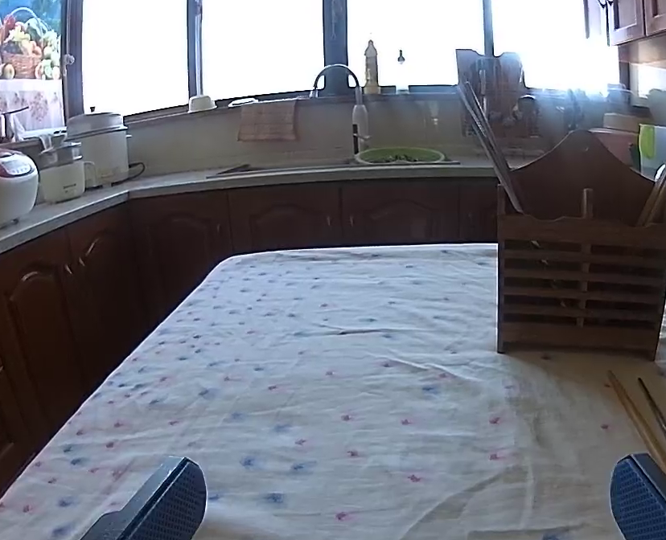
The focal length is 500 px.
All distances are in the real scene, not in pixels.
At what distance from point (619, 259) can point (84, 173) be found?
170.2 cm

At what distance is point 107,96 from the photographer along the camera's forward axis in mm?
2211

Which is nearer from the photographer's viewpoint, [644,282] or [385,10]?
[644,282]

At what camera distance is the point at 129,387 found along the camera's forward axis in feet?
1.239

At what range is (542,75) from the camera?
6.418 feet

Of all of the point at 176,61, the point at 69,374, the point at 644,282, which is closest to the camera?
the point at 644,282

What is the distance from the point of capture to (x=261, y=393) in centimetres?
35.9

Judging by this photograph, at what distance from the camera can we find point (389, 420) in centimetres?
31.2

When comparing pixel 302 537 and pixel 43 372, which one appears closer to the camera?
pixel 302 537

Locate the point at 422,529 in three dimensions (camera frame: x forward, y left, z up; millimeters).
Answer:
(215, -41, -126)

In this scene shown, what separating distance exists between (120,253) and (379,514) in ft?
4.870

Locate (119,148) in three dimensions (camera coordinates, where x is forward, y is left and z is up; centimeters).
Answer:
(185.1, 87.5, 50.2)

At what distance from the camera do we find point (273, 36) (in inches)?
82.10

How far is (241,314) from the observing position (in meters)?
0.520

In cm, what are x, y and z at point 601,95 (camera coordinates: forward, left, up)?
(180.1, -110.6, 77.7)

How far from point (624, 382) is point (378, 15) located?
207.2cm

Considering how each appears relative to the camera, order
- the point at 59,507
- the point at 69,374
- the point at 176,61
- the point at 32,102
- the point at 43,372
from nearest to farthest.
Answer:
the point at 59,507 < the point at 43,372 < the point at 69,374 < the point at 32,102 < the point at 176,61

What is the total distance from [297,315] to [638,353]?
13.03 inches

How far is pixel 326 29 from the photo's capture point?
6.662 feet

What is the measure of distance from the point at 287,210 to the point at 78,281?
0.663 metres

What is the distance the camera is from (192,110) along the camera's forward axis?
81.02 inches

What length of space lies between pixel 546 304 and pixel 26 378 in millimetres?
1146

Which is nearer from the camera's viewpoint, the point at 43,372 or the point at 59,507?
the point at 59,507
